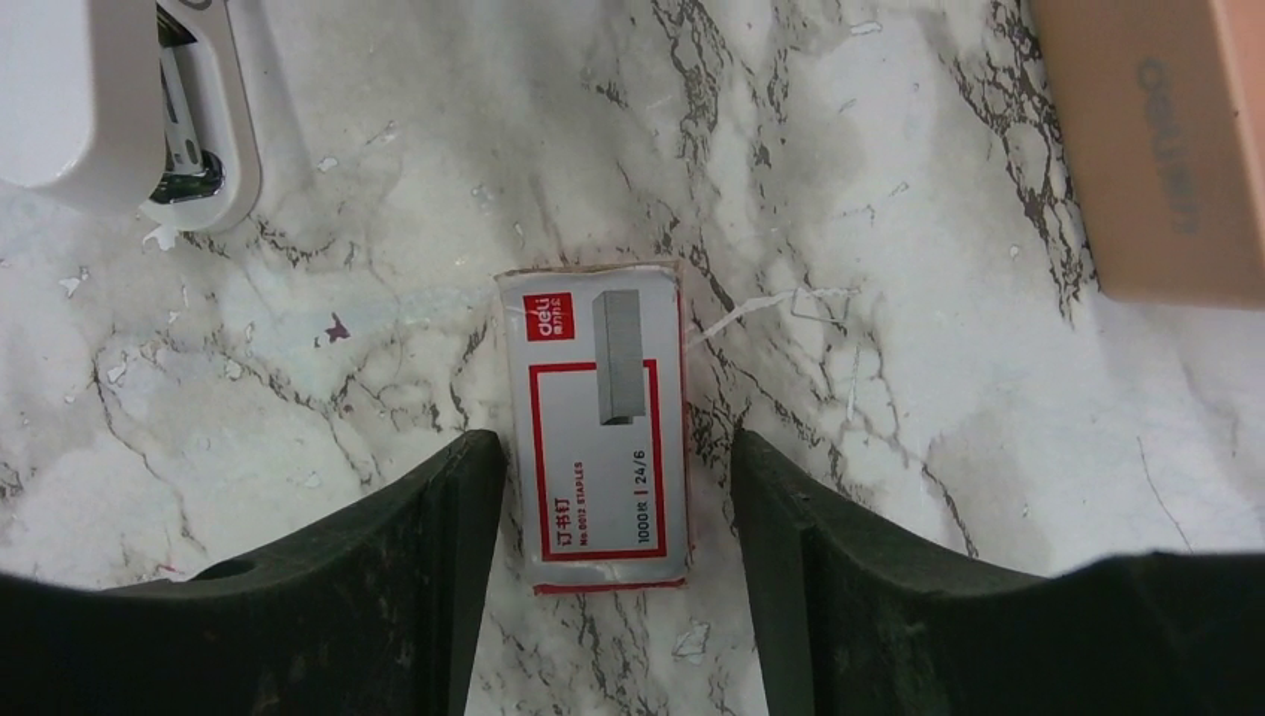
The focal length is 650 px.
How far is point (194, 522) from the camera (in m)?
0.16
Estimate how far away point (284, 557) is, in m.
0.08
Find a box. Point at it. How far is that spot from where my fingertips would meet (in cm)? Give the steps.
Where the fingertips would meet: pixel (613, 444), depth ≈ 14.9 cm
Box: pixel (594, 343), depth ≈ 13.5 cm
Forward = object depth - fingertip depth = 13.5 - 14.9 = -1.4 cm
Right of the fingertips ≈ -0.3 cm
Down from the fingertips ≈ -2.3 cm
Distance = √(forward² + right² + down²) = √((-1.4)² + (-0.3)² + (-2.3)²) = 2.7 cm
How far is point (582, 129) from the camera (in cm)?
14.4
